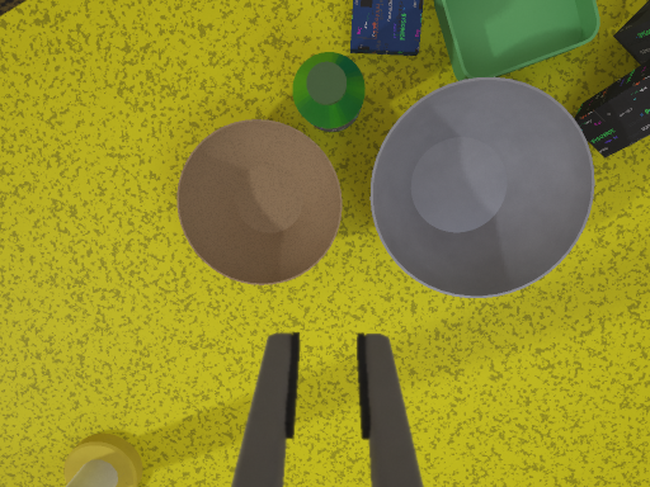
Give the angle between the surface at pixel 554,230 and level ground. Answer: 67 degrees
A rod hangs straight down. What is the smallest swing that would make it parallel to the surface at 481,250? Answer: 37 degrees
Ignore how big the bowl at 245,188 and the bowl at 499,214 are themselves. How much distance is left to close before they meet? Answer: 0.028 m
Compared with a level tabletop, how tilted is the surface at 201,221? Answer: 57 degrees
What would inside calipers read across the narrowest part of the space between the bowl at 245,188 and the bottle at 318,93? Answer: 0.011 m
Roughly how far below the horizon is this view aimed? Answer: 79 degrees
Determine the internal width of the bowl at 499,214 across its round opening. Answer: 0.190 m
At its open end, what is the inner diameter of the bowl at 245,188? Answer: 0.154 m
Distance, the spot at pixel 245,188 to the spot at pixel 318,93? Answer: 0.180 m
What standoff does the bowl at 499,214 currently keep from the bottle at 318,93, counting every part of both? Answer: 0.031 m
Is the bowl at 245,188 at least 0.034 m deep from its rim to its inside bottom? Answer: Yes
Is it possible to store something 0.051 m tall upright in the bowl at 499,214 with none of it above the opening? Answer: Yes
